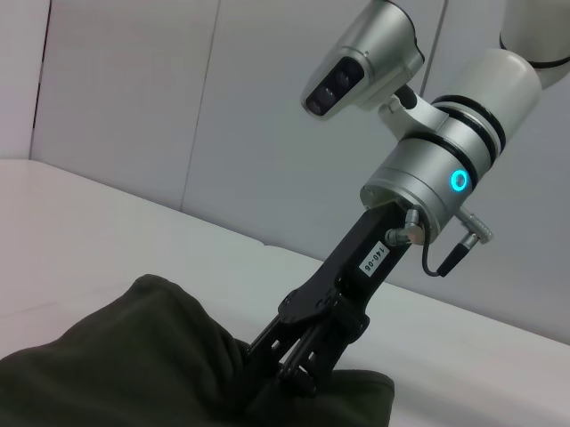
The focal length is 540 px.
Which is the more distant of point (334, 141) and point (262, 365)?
point (334, 141)
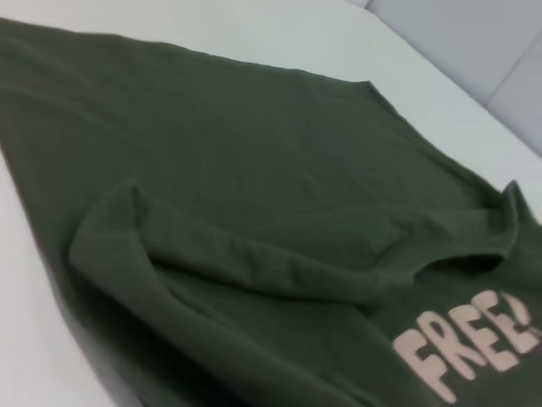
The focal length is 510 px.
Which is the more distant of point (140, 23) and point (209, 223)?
point (140, 23)
